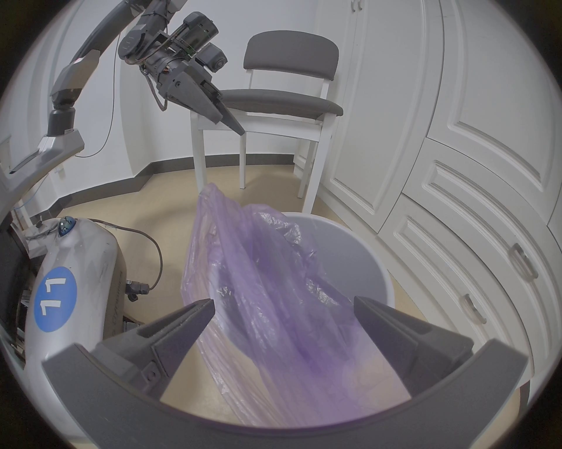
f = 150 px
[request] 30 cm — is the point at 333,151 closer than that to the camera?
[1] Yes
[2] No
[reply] [2]
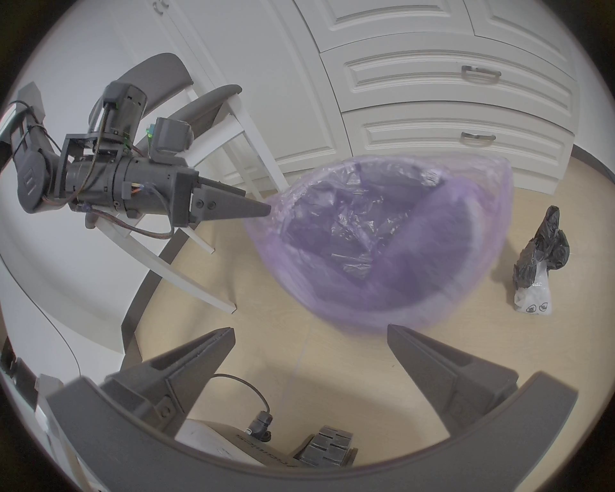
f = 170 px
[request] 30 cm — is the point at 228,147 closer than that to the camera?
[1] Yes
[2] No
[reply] [2]
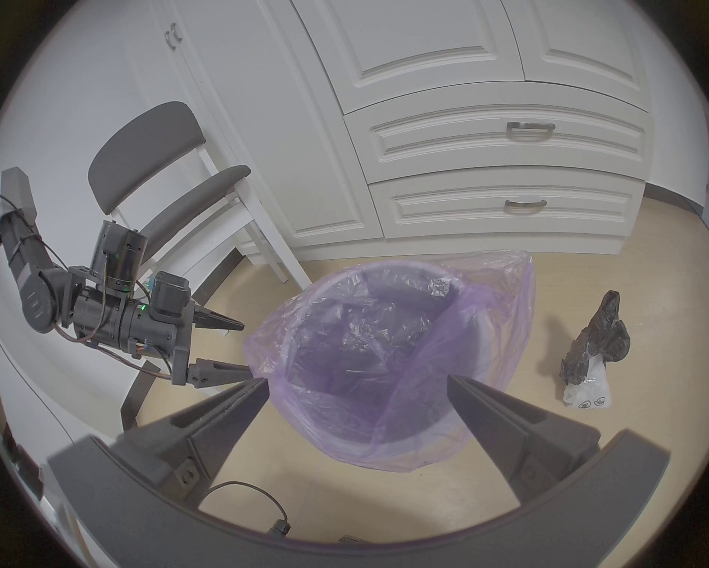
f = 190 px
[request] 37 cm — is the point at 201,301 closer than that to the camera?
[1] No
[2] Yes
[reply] [1]
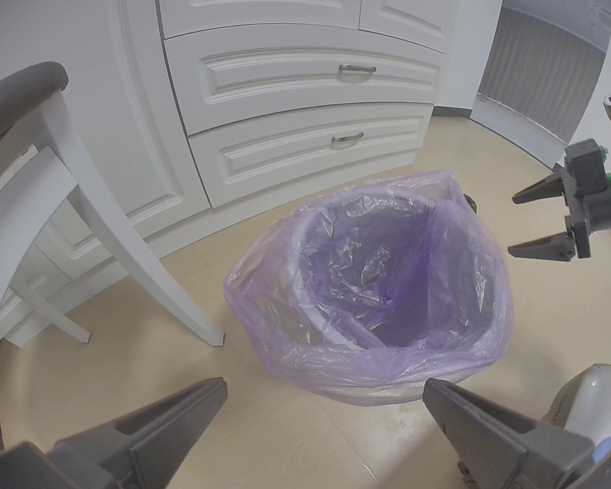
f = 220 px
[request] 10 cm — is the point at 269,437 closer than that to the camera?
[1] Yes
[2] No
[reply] [2]
